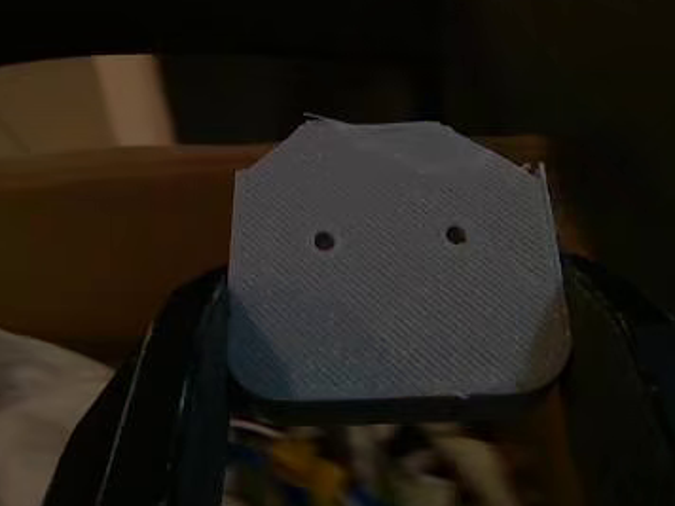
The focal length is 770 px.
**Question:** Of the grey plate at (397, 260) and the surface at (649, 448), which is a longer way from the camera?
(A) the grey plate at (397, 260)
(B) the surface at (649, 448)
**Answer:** A

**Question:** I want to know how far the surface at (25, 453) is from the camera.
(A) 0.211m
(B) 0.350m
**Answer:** B

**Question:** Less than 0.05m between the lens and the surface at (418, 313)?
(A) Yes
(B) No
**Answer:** B

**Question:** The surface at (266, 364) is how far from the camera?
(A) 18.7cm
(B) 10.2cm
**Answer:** B

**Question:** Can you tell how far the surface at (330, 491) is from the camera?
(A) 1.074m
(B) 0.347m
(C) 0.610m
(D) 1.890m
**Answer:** B

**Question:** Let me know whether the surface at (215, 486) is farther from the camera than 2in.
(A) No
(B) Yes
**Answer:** B

